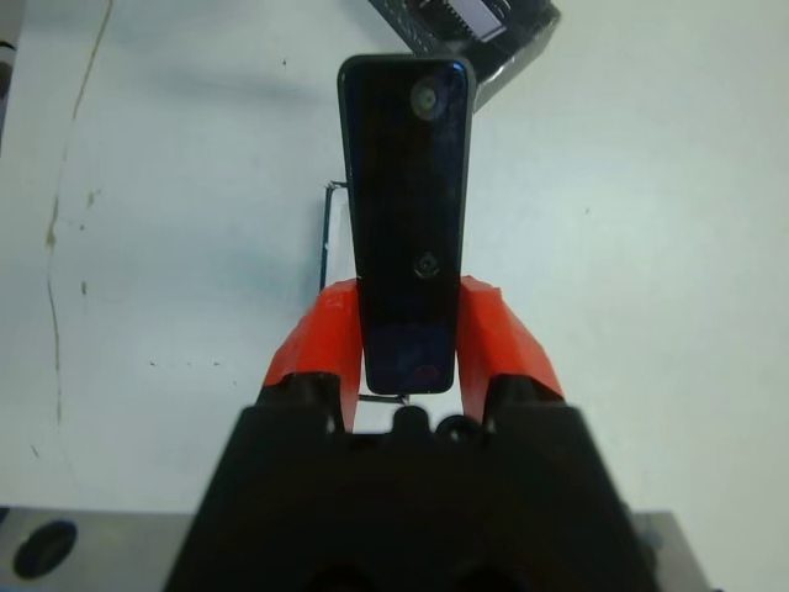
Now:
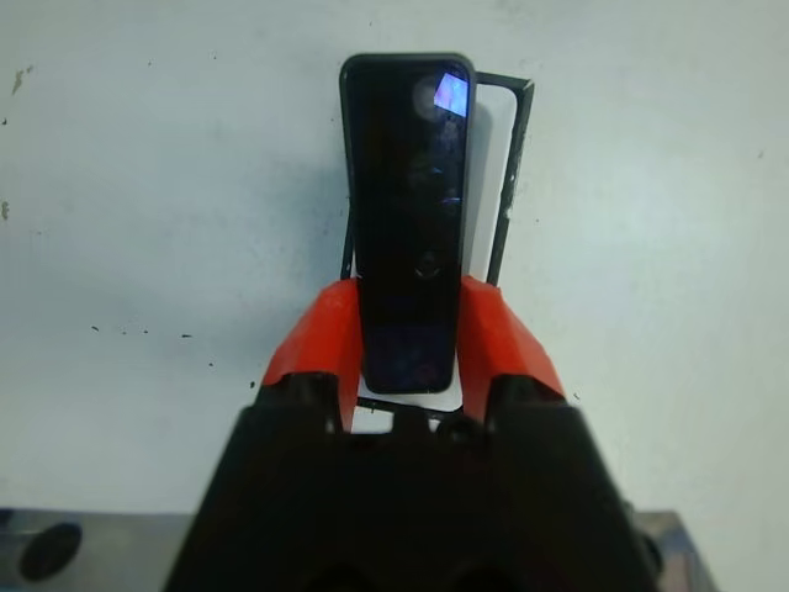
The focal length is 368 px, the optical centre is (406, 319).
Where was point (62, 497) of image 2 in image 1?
[124, 492]
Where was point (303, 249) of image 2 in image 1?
[293, 299]
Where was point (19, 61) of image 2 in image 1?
[90, 186]
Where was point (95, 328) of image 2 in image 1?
[151, 364]
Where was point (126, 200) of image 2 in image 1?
[172, 275]
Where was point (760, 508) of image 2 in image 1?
[634, 457]
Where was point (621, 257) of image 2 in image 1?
[503, 286]
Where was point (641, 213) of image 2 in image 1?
[512, 257]
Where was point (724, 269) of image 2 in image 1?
[574, 288]
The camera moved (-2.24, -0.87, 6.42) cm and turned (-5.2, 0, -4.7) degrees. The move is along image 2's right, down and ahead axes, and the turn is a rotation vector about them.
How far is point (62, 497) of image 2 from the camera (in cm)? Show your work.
Match in image 1: (124, 492)
Lens distortion: too large to triangulate
Depth by eye: about 15.1 cm
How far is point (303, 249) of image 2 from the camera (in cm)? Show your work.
Match in image 1: (293, 299)
Lens distortion: small
With the camera's turn undone = (293, 299) rotated by (5.2, 0, 4.7) degrees = (295, 256)
Disparity in x = 295 - 303 = -8 px, too small to triangulate
Depth by eye: about 13.4 cm
